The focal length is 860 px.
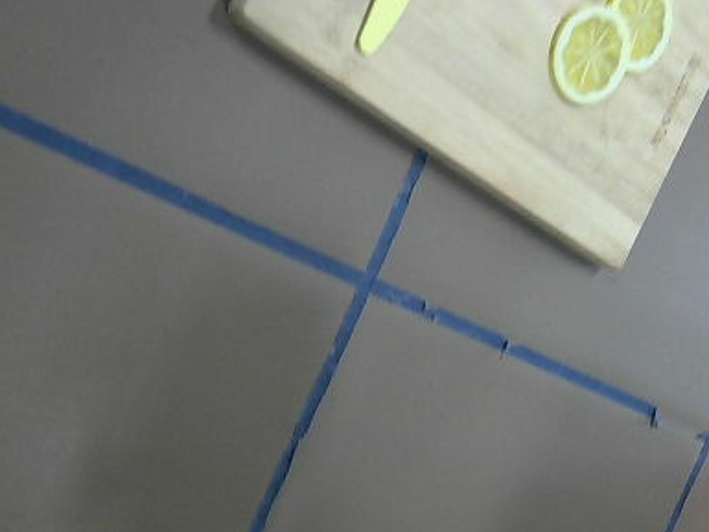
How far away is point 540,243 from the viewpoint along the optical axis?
23.68 inches

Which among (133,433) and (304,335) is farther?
(304,335)

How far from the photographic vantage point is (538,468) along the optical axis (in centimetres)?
65.6

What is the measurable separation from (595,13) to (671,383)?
327 mm

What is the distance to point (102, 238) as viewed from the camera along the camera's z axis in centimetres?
44.6

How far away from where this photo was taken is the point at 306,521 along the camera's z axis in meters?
0.542

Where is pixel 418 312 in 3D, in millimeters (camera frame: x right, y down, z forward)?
(42, 30, 554)

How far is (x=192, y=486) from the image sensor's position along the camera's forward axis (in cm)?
50.0

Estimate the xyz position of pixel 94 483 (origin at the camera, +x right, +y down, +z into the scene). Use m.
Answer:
(-0.142, 0.119, 0.468)

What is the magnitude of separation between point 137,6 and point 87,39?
0.104 ft

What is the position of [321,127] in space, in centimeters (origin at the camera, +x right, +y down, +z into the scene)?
(-1.9, -8.1, 50.3)

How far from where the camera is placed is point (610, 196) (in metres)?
0.600

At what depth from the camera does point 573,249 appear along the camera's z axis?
2.019ft

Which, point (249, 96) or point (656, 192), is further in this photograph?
point (656, 192)

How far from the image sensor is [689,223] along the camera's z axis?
2.281ft

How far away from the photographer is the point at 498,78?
53.2cm

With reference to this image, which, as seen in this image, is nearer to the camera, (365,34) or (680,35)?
(365,34)

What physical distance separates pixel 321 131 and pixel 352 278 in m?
0.093

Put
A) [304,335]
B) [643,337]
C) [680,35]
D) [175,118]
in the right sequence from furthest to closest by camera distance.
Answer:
[643,337]
[680,35]
[304,335]
[175,118]

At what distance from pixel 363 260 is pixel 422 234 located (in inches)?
1.74

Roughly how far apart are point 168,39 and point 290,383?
21.2 cm

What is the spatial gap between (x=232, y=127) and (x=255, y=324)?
0.115 meters

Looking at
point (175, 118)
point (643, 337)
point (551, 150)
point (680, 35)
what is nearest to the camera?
point (175, 118)
